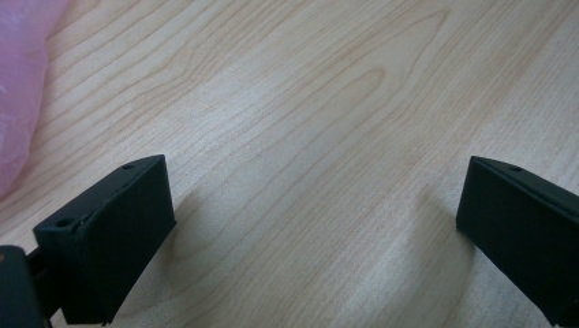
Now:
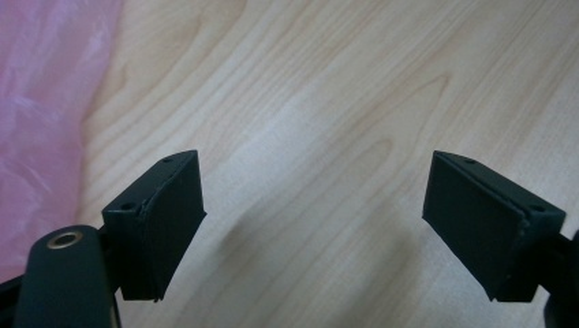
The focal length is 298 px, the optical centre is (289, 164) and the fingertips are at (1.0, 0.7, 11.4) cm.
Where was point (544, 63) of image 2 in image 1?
[546, 4]
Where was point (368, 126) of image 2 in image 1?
[360, 55]
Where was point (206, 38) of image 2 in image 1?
out of view
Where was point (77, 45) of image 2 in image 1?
out of view
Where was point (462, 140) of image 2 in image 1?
[457, 73]
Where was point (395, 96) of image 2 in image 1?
[390, 28]
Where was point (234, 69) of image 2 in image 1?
out of view
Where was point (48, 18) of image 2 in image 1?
out of view
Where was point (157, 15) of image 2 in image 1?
out of view
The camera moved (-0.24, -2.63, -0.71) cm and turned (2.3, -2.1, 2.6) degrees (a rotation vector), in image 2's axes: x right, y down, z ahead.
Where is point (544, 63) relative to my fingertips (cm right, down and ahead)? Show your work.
In image 1: (546, 4)
Lens distortion: small
Corrected for the turn = (546, 4) rotated by (-2.3, 2.1, -2.6) degrees = (552, 2)
Disparity in y = 2 - 63 = -61 px
Pixels from centre = 2 - 164 = -162 px
Depth = (focal length * move down - pixels from centre * move ahead) / disparity = (298 * (-2.63) - (-162) * (-0.71)) / (-61) = (-783.74 - 115.02) / (-61) = -898.76 / (-61) = 14.7 cm
Right of the camera = (x - centre x) * depth / focal length = (544 - 289) * 14.7 / 298 = 12.6 cm
Down from the camera = (y - centre y) * depth / focal length = (63 - 164) * 14.7 / 298 = -5.0 cm
Offset = (right, down, depth) - fingertips = (12.6, -5.0, 14.7) - (1.0, 0.7, 11.4) = (11.6, -5.7, 3.3) cm
Between the fingers? no
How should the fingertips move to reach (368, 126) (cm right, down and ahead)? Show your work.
In image 1: (360, 55)
Lens distortion: small
Corrected for the turn = (360, 55) rotated by (-2.3, 2.1, -2.6) degrees = (366, 64)
Disparity in y = 64 - 126 = -62 px
Pixels from centre = 64 - 164 = -100 px
Depth = (focal length * move down - pixels from centre * move ahead) / disparity = (298 * (-2.63) - (-100) * (-0.71)) / (-62) = (-783.74 - 71) / (-62) = -854.74 / (-62) = 13.8 cm
Right of the camera = (x - centre x) * depth / focal length = (368 - 289) * 13.8 / 298 = 3.7 cm
Down from the camera = (y - centre y) * depth / focal length = (126 - 164) * 13.8 / 298 = -1.8 cm
Offset = (right, down, depth) - fingertips = (3.7, -1.8, 13.8) - (1.0, 0.7, 11.4) = (2.7, -2.5, 2.4) cm
Between the fingers? no
